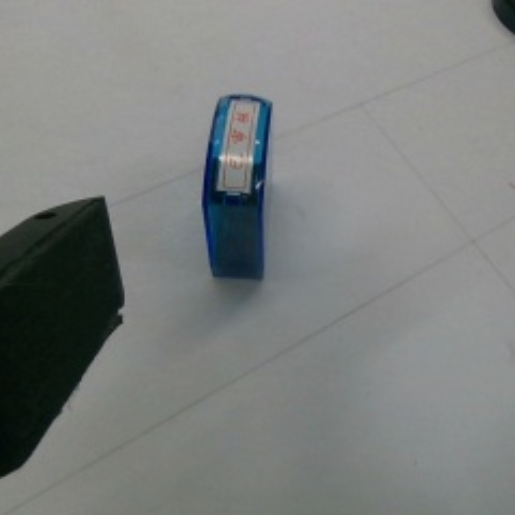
how wide would u say the blue rubber stamp is
Give it in millimeters. No need to be exact. Use a full sentence. The physical width of the blue rubber stamp comes out to 19 millimeters.
Need to know how long the blue rubber stamp is before moving on. Give it in millimeters. No need to be exact. Use a full sentence. Along its longest axis, the blue rubber stamp measures 67 millimeters.
please estimate depth for the blue rubber stamp
Give it in millimeters. No need to be exact. Use a full sentence. The distance between the lens and the blue rubber stamp is 144 millimeters.
